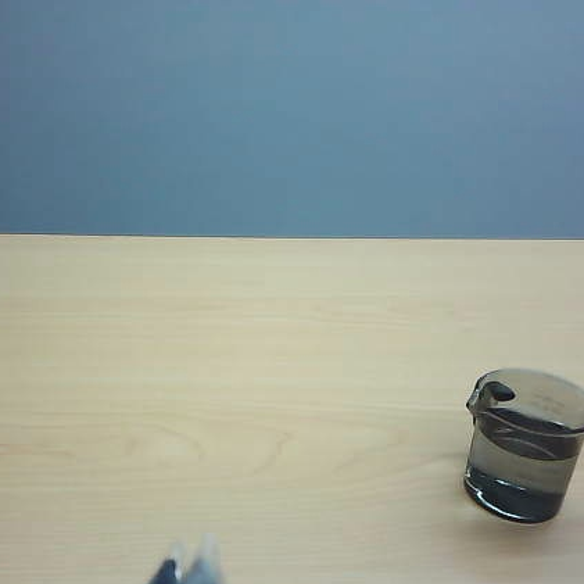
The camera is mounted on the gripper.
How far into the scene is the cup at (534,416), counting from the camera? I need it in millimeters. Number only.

323

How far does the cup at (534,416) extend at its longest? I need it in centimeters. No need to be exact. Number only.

8

